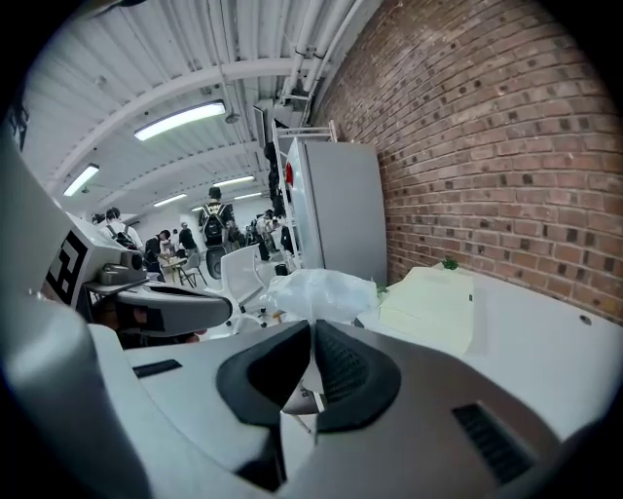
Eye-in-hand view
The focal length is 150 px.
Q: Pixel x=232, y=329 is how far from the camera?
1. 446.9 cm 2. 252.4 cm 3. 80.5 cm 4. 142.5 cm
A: 4
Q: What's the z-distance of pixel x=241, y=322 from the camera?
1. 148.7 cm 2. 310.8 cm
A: 1
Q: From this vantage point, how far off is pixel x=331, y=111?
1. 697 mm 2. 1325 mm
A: 2
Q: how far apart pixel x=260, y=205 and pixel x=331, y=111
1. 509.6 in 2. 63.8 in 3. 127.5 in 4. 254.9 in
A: 3
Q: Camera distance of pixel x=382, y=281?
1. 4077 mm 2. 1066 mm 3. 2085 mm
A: 2
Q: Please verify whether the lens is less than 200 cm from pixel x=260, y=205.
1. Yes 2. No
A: 2
